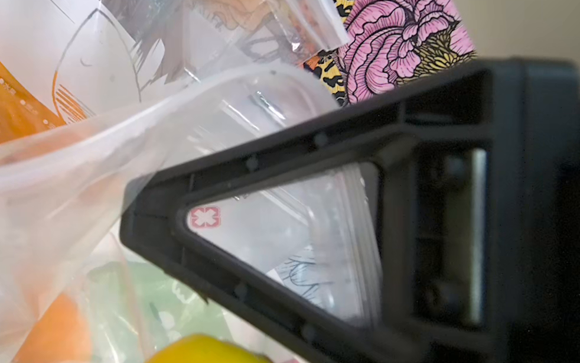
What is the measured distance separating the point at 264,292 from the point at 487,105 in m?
0.05

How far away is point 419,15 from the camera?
0.56 meters

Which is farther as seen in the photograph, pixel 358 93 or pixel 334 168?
pixel 358 93

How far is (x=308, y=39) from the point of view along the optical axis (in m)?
0.24

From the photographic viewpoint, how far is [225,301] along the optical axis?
0.299 feet

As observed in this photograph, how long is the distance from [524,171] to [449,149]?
0.039 feet

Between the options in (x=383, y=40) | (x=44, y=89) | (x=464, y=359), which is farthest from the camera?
(x=383, y=40)

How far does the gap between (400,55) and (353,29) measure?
0.07 m

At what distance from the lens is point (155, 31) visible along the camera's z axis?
245 millimetres

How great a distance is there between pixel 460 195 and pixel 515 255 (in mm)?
12

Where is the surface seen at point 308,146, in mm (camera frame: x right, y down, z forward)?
(3, -8, 93)

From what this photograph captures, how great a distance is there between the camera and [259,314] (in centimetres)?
9.0

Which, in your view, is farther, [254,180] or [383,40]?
[383,40]

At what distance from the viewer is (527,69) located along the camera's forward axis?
8.1 cm

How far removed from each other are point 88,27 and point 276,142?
206 mm

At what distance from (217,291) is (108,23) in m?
0.21

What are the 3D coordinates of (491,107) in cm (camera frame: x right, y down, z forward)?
(3.4, -1.2, 8.1)

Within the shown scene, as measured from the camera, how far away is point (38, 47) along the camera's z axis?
0.741ft

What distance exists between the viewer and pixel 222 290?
0.09m

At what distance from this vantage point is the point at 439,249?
90 millimetres

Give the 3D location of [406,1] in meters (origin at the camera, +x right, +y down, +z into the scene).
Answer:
(0.140, -0.217, 0.558)

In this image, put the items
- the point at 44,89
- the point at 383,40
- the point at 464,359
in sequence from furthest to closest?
the point at 383,40, the point at 44,89, the point at 464,359

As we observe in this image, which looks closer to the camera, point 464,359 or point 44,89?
point 464,359
